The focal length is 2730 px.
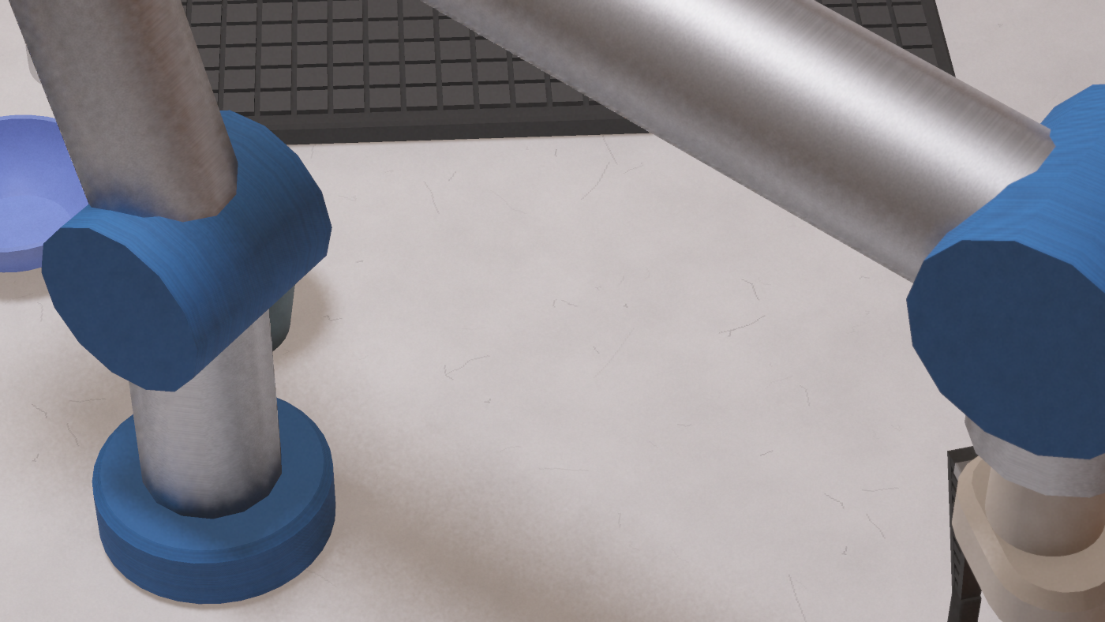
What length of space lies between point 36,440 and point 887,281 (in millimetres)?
421

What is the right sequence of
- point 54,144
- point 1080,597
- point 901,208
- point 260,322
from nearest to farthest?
point 901,208, point 1080,597, point 260,322, point 54,144

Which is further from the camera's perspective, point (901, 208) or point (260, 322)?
point (260, 322)

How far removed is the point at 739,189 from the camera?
1.399 metres

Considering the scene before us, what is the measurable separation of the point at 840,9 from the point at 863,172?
0.664m

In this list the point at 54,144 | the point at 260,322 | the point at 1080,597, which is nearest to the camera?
the point at 1080,597

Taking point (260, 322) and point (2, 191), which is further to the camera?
point (2, 191)

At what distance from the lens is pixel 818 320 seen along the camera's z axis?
4.362ft

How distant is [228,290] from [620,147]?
0.385 metres

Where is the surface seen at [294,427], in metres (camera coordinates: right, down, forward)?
(-0.116, 0.052, 1.226)

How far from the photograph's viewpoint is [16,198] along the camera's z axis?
138.2 centimetres

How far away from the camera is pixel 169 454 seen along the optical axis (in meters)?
1.162

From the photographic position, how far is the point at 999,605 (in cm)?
90.8

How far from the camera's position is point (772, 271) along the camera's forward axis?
1.355 metres

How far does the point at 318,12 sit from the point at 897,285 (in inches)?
14.00

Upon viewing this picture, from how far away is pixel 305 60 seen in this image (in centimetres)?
144.5

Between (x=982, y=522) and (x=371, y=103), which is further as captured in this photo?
(x=371, y=103)

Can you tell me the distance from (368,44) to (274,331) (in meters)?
0.220

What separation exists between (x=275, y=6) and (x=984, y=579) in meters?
0.684

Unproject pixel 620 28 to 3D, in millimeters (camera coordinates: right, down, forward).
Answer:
(21, -89, 857)

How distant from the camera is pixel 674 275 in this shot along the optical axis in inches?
53.22

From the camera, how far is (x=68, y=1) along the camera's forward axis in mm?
1019

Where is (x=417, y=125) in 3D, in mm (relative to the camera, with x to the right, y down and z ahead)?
(-70, -96, 1415)
